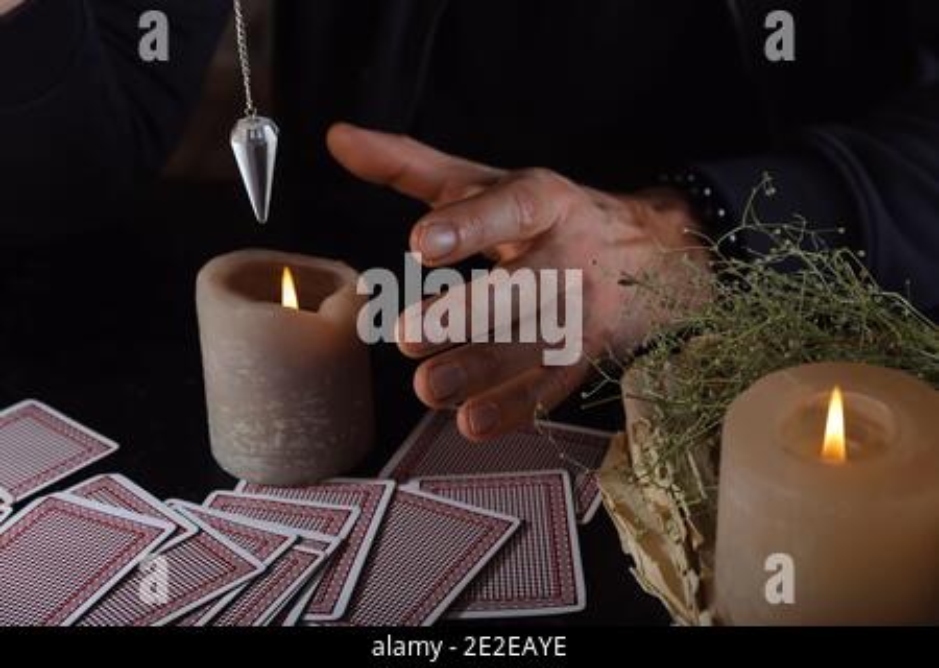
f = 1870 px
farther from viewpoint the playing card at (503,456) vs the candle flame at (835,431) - The playing card
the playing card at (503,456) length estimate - 3.3 inches
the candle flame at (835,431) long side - 0.9 inches
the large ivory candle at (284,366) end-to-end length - 3.6 inches
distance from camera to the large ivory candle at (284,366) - 28.6 inches
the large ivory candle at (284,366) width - 2.5 inches
